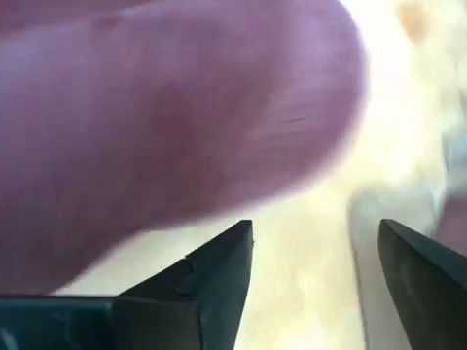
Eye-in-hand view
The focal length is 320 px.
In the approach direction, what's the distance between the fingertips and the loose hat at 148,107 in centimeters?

6.0 centimeters

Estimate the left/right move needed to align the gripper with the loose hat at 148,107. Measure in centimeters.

7.4 centimeters left

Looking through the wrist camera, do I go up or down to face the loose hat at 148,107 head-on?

up

